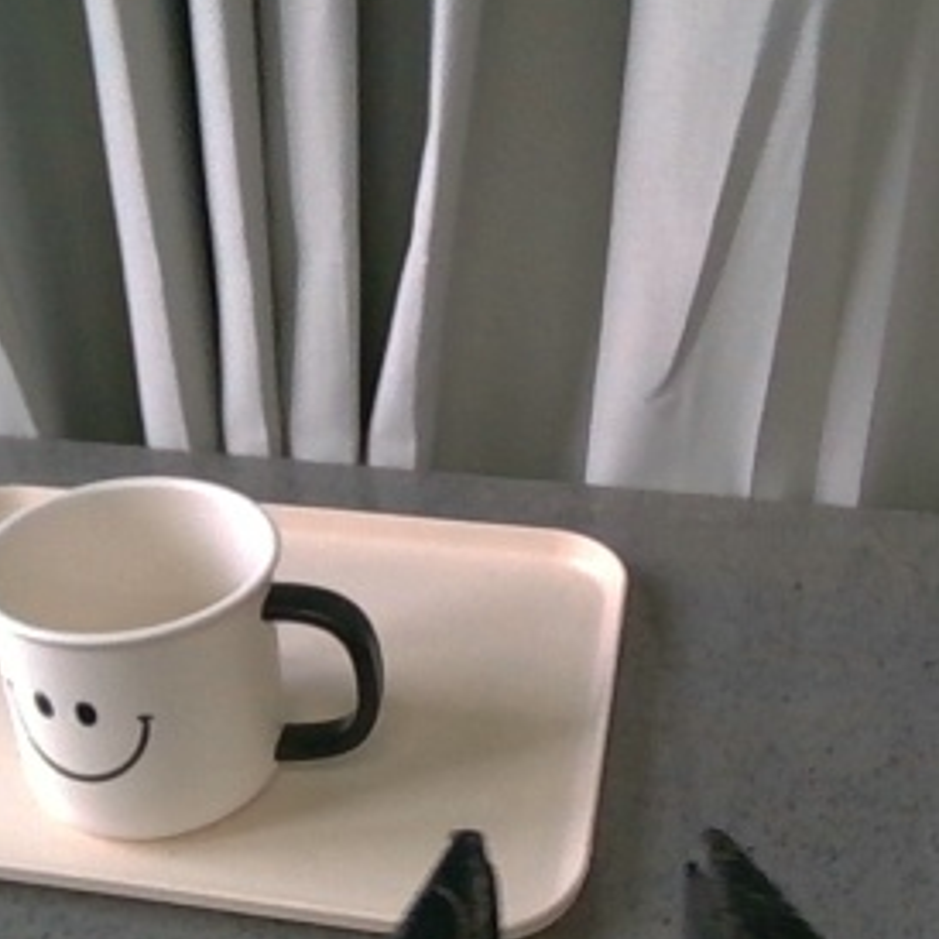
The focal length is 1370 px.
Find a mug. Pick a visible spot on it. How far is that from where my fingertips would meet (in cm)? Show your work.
Where the fingertips would meet: pixel (587, 870), depth ~ 10.0 cm
Mug: pixel (125, 598), depth ~ 49.1 cm
Forward = object depth - fingertip depth = 49.1 - 10.0 = 39.1 cm
Right of the fingertips ~ -13.6 cm
Down from the fingertips ~ -1.0 cm
Straight-line distance = sqrt(forward**2 + right**2 + down**2) = sqrt(39.1**2 + (-13.6)**2 + (-1.0)**2) = 41.4 cm
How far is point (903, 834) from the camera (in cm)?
45.2
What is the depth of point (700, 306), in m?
0.569
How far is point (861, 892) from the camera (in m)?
0.430
